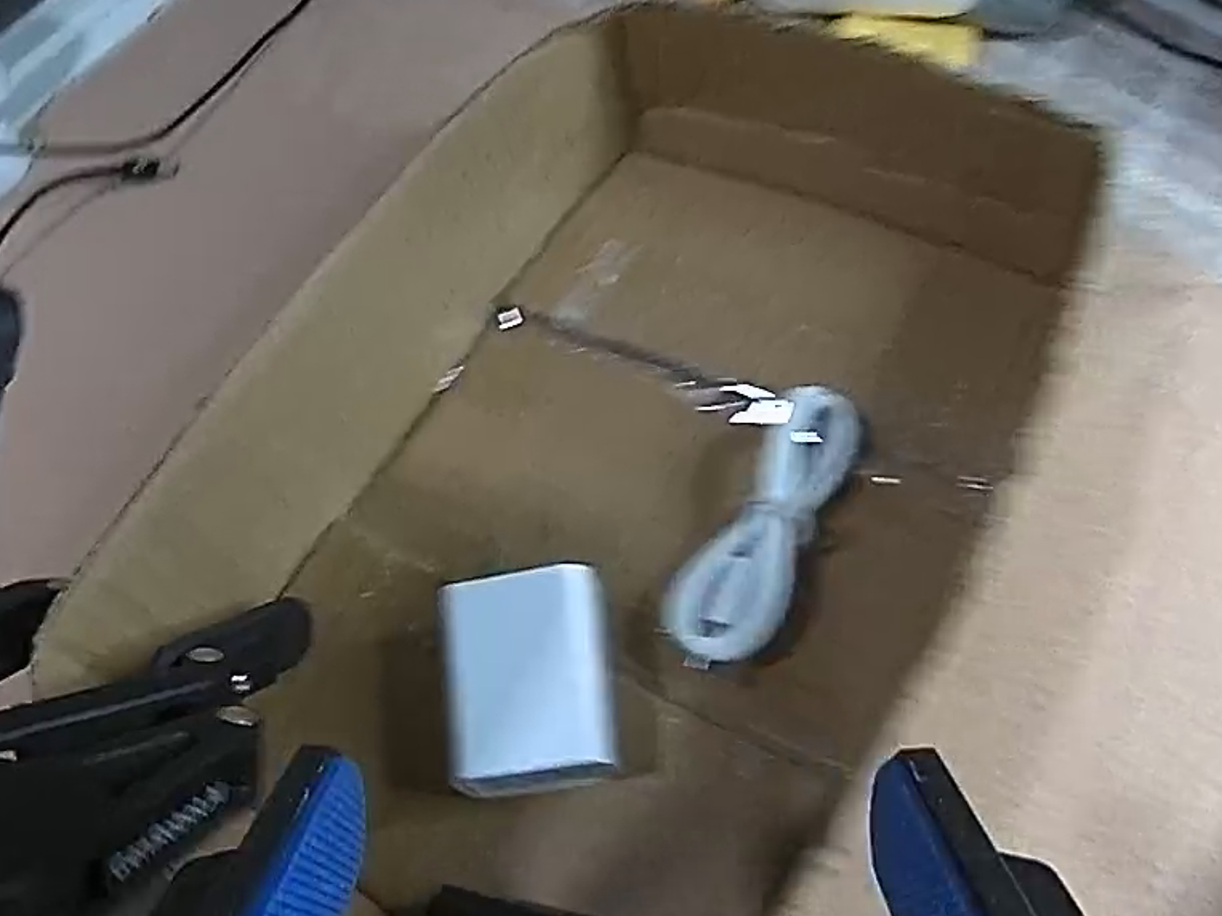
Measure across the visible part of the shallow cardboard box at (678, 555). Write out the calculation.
True size ≈ 17.9 cm
Endpoints: (284, 309), (900, 694)
Size in the image = √((900 − 284)² + (694 − 309)²) = 726 px
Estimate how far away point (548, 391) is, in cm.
28.2
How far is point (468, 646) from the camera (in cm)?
21.8
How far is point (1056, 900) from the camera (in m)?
0.08
